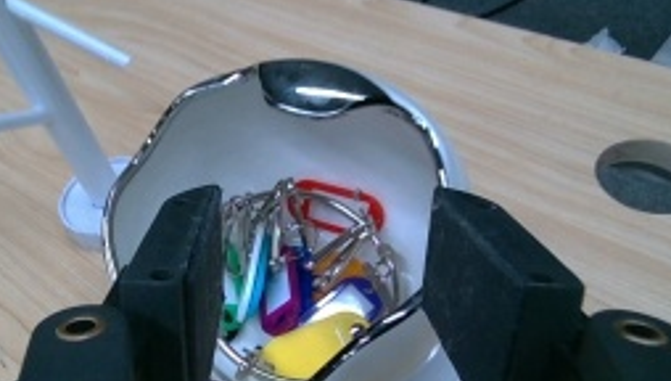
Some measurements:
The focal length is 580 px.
Q1. Report the depth value at the spot at [318, 287]. Give it in inches. Answer in JSON.
A1. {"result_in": 9.6}

Q2. Say the depth of the spot at [141, 189]. Give it in inches. Answer in JSON.
A2. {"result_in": 8.9}

Q3. For this image, determine the depth of the spot at [524, 117]. Give it in inches. Answer in JSON.
A3. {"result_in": 13.3}

Q4. Kindly provide the distance between the spot at [48, 332] and the spot at [141, 189]. Give it in inches. Answer in JSON.
A4. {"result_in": 6.6}

Q5. What's the range from the camera to the spot at [408, 239]? Give it in inches. Answer in JSON.
A5. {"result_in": 10.0}

Q6. Distance of the spot at [408, 239] relative to the spot at [524, 117]? Give it in inches. Answer in JSON.
A6. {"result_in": 5.0}

Q7. Which of the spot at [632, 257] or the spot at [48, 332] is the shorter distance from the camera? Answer in JSON.
A7. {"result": "spot at [48, 332]"}

Q8. Give the depth of the spot at [542, 197] relative to the camera. Give it in inches. Answer in JSON.
A8. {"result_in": 11.8}

